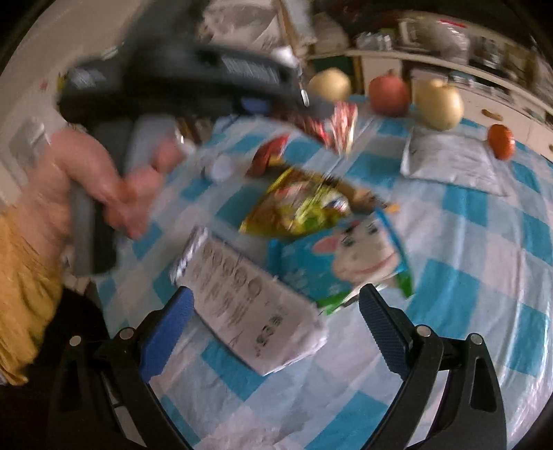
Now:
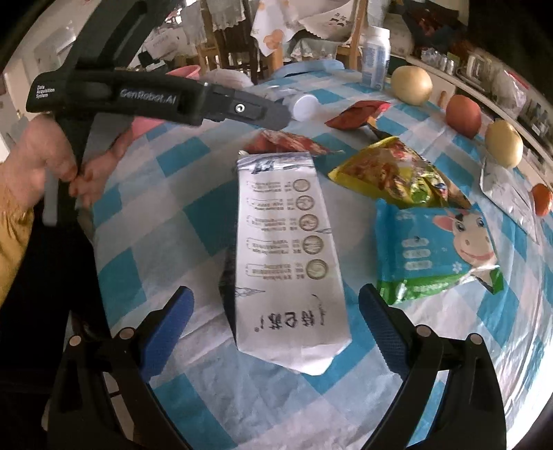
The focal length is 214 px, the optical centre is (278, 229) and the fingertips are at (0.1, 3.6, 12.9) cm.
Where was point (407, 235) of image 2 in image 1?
[288, 270]
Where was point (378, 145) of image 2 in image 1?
[274, 186]
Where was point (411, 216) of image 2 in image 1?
[292, 250]
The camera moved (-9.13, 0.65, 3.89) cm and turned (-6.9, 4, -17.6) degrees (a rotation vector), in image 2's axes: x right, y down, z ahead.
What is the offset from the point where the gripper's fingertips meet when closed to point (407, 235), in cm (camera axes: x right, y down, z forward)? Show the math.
Same point in image 1: (288, 270)
Lens distortion: too large to triangulate
Depth by eye: about 11.6 cm
Right of the camera: about 8.1 cm
Down from the camera: about 0.4 cm
From the fingertips = (right, down, depth) - fingertips = (8.1, 0.4, 11.6) - (0.1, 3.6, 12.9) = (8.0, -3.2, -1.3) cm
Is that point where the fingertips would close? no
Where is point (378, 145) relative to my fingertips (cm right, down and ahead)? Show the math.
Same point in image 1: (274, 186)
Lens distortion: too large to triangulate
Depth by eye: about 16.2 cm
Right of the camera: about 8.8 cm
Down from the camera: about -7.4 cm
From the fingertips = (right, down, depth) - fingertips = (8.8, -7.4, 16.2) - (0.1, 3.6, 12.9) = (8.7, -11.0, 3.3) cm
Is that point where the fingertips would close? no
